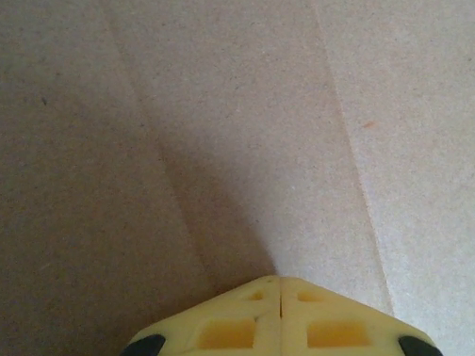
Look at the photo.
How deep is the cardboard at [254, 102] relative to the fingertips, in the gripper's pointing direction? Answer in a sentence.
In the pointing direction, the distance still to close between the jaws and the cardboard at [254, 102] is 0.7 in.
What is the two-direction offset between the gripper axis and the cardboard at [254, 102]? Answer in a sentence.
The gripper is lined up with the cardboard at [254, 102] once it moves 0.2 in left and 1.8 in up.
